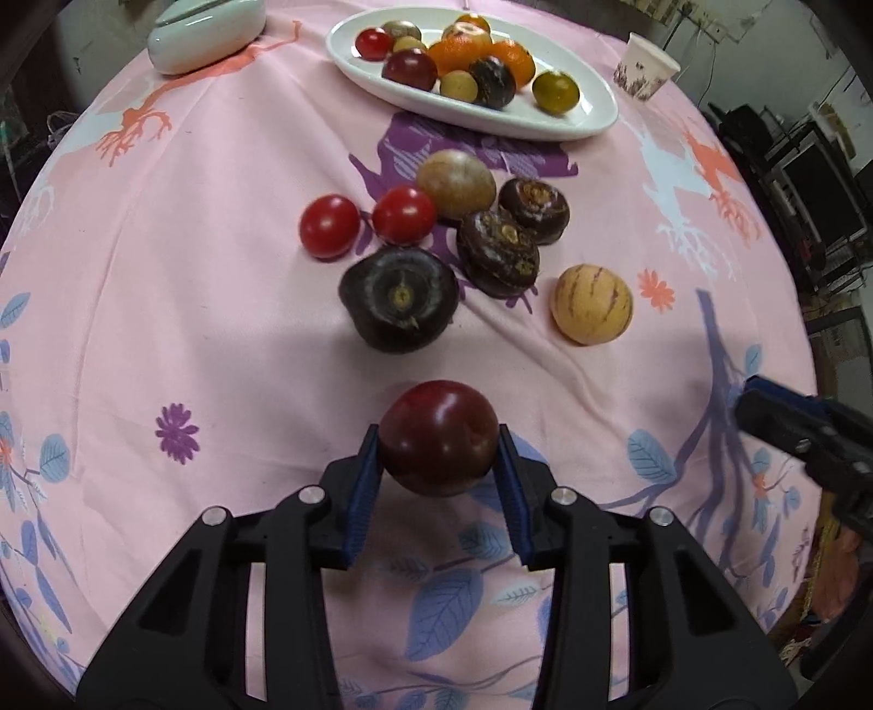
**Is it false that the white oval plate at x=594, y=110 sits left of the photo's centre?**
yes

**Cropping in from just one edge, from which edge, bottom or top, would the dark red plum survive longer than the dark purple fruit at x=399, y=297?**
top

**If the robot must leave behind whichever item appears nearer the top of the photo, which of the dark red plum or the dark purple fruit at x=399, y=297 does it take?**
the dark red plum

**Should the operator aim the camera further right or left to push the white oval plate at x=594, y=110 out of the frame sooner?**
left

